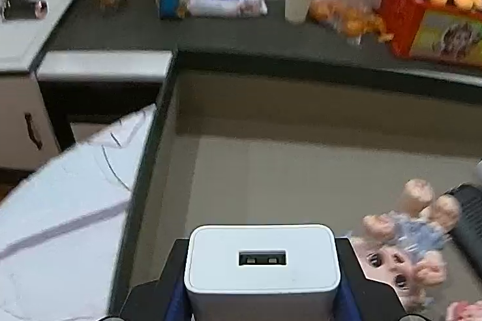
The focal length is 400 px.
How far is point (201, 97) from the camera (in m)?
0.251
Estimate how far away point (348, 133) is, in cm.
27.1
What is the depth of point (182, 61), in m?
0.236
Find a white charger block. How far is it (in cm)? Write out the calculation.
Location: (261, 287)
Opposite edges: (189, 296), (335, 295)
Apparent size = √((335 - 189)² + (296 - 295)²) = 146 px
Actual size ≈ 3.6 cm
Distance from the camera = focal length × actual size / apparent size = 400 × 3.6 / 146 = 9.9 cm
